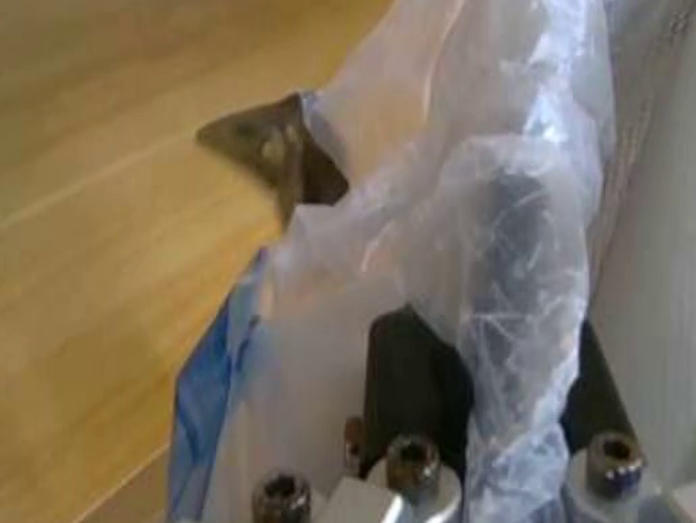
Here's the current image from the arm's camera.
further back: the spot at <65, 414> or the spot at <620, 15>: spot at <65, 414>
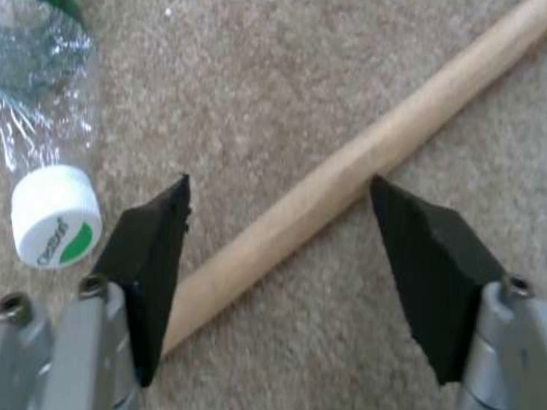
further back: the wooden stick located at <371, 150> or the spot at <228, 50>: spot at <228, 50>
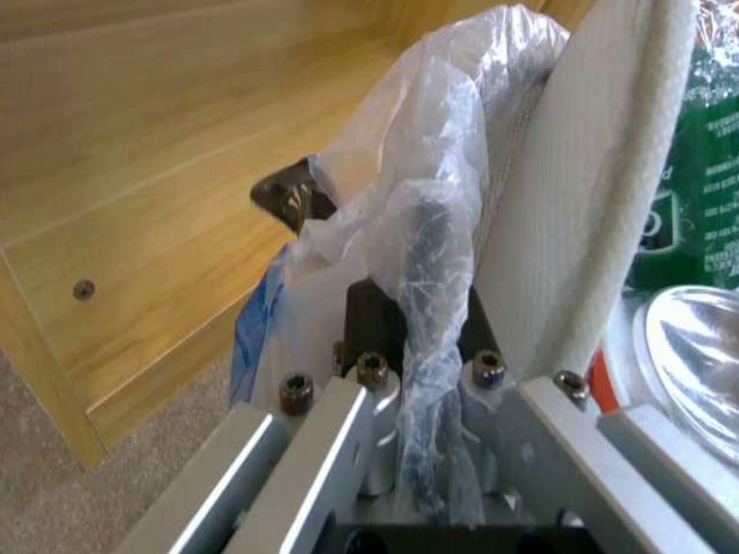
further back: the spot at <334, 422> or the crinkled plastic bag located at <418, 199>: crinkled plastic bag located at <418, 199>
